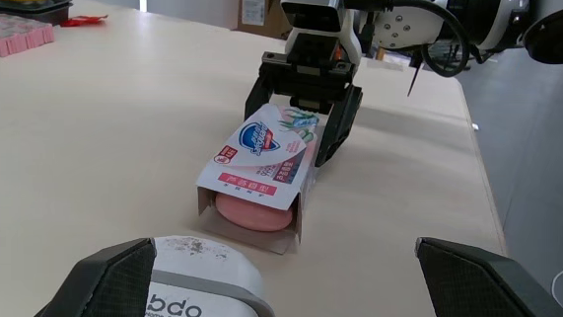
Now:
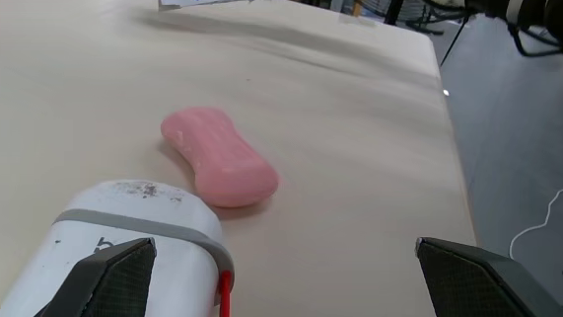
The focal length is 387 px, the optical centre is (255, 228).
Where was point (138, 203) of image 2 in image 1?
[186, 260]
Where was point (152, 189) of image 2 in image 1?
[198, 245]
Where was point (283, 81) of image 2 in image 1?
hidden
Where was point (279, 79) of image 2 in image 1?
hidden
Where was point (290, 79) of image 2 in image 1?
hidden
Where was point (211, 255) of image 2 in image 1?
[255, 311]
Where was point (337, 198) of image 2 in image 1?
[372, 247]
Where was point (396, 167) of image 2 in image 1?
[430, 214]
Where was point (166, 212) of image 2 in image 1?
[212, 269]
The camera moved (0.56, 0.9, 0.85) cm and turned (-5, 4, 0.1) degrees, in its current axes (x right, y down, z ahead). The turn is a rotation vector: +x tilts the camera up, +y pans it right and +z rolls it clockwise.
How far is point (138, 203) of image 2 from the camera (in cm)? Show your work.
Same point in image 1: (186, 260)
Lens distortion: small
Corrected for the turn = (186, 260) rotated by (5, -4, -0.1) degrees = (158, 227)
Parallax in y = 227 - 203 = 24 px
Pixels from centre = 227 - 228 = -1 px
Depth = (focal length * move down - pixels from centre * move ahead) / parallax = (387 * 0.9 - (-1) * 0.85) / 24 = (348.3 - (-0.85)) / 24 = 349.15 / 24 = 14.5 cm
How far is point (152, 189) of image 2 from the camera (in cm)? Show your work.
Same point in image 1: (198, 245)
Lens distortion: small
Corrected for the turn = (198, 245) rotated by (5, -4, -0.1) degrees = (170, 211)
Parallax in y = 211 - 189 = 22 px
Pixels from centre = 211 - 228 = -17 px
Depth = (focal length * move down - pixels from centre * move ahead) / parallax = (387 * 0.9 - (-17) * 0.85) / 22 = (348.3 - (-14.45)) / 22 = 362.75 / 22 = 16.5 cm
